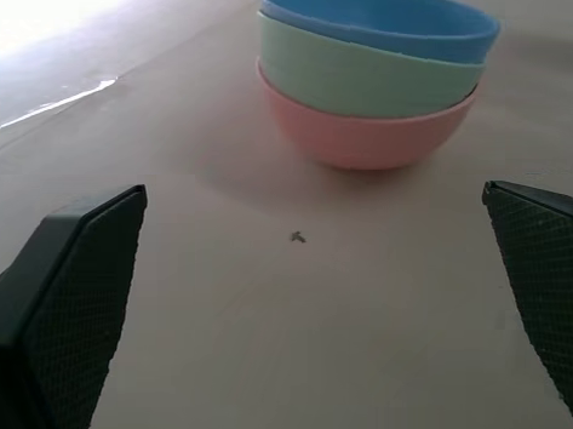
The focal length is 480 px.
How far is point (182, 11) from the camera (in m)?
0.511
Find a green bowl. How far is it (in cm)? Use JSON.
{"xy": [362, 78], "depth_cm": 22.9}
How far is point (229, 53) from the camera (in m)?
0.423
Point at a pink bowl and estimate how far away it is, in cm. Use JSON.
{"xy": [360, 132], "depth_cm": 24.4}
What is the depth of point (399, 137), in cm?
24.5
